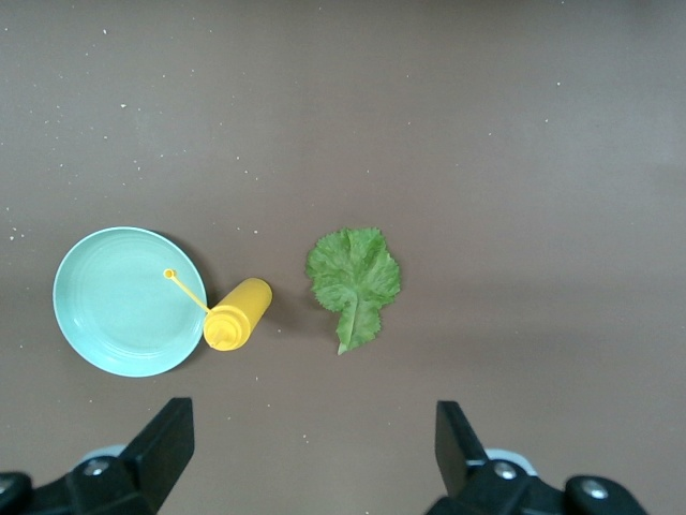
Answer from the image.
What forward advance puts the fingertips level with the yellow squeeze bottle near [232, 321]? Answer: The yellow squeeze bottle near [232, 321] lies ahead of the gripper tips, along the gripper axis, by 23.9 centimetres.
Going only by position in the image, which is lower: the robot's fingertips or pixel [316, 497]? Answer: In the image, pixel [316, 497] appears lower than the robot's fingertips.
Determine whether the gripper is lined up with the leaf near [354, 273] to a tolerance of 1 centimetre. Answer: no
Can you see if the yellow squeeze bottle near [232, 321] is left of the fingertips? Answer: yes
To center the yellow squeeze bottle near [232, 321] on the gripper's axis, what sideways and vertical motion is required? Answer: To line the gripper up with the yellow squeeze bottle near [232, 321] in its own frame, it should move 9.7 centimetres to the left and 2.8 centimetres down.
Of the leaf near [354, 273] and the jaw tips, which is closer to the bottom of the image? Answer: The jaw tips are closer to the bottom edge than the leaf near [354, 273].
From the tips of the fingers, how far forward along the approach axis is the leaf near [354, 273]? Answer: The forward distance from the fingertips along the gripper's axis to the leaf near [354, 273] is 37.5 centimetres.
